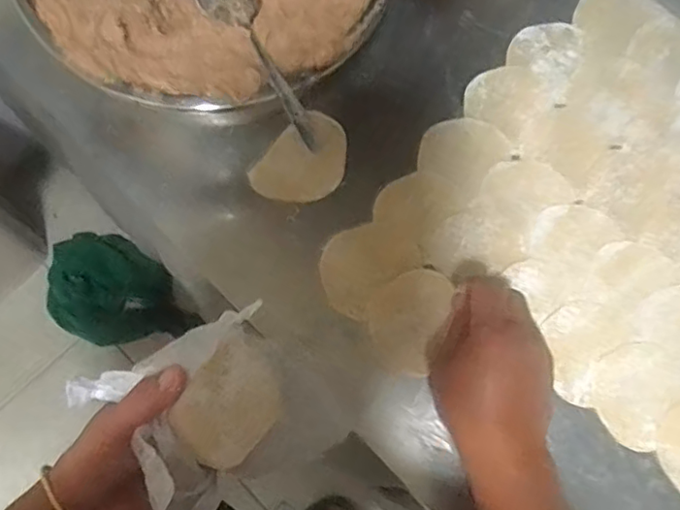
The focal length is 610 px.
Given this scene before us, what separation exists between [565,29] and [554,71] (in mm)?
45

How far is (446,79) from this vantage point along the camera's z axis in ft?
1.858

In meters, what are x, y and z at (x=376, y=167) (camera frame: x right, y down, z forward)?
(0.032, -0.077, 0.542)

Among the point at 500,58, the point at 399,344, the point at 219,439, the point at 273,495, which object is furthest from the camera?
the point at 273,495

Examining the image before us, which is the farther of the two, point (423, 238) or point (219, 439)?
point (423, 238)

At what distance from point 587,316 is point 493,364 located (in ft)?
0.462

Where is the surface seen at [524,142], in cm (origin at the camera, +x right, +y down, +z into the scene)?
(16.5, -10.2, 56.0)

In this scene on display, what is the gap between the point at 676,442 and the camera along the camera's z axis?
0.503m

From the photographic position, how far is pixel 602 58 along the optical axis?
1.911ft

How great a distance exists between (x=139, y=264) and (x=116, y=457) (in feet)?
2.948

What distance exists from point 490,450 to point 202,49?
0.344m

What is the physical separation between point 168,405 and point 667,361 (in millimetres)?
404

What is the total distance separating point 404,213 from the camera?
0.533m

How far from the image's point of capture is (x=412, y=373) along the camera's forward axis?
1.651 ft

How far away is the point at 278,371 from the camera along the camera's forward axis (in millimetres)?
485

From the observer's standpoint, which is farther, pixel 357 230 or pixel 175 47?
pixel 357 230

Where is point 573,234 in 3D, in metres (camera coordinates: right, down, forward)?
(0.202, -0.018, 0.543)

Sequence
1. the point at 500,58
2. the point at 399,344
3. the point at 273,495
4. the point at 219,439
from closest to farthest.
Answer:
1. the point at 219,439
2. the point at 399,344
3. the point at 500,58
4. the point at 273,495

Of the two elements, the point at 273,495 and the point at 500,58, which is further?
the point at 273,495

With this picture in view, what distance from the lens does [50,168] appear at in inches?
50.30

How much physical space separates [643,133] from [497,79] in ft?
0.458

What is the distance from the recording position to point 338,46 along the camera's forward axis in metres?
0.426

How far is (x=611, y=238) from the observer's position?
0.544 meters
